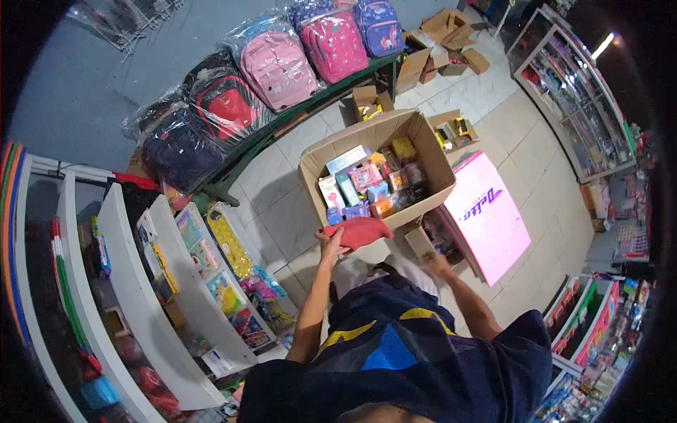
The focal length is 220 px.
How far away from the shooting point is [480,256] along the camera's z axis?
865mm

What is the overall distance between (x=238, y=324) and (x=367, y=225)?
864 millimetres

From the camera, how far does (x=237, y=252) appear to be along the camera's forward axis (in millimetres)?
1220

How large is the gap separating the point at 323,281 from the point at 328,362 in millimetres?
275

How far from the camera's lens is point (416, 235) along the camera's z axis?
43.33 inches

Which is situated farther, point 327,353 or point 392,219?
point 392,219

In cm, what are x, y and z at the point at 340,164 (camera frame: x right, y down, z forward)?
(3.5, -20.2, 84.2)

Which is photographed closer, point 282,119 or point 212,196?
point 282,119

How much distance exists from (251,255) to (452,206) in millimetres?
1255

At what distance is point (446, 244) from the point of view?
1.220m

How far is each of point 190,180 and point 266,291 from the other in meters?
0.754

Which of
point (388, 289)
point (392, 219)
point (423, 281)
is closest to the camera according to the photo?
point (388, 289)

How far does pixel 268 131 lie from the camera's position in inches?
43.23

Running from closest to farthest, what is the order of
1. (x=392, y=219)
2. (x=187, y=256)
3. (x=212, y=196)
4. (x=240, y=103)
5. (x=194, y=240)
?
(x=392, y=219) < (x=187, y=256) < (x=240, y=103) < (x=194, y=240) < (x=212, y=196)

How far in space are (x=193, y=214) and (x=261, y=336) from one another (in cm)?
76.1

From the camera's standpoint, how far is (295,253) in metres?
1.447

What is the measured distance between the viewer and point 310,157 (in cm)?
72.7

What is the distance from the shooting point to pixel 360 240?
0.665 metres

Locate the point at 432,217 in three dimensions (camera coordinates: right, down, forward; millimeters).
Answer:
(584, 13, 1166)

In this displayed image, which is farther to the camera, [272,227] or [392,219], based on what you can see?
[272,227]

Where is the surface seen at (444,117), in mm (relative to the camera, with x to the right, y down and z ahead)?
(799, -689, 1277)

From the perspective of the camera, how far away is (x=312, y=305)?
1.573 ft

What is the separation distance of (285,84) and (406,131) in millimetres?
593
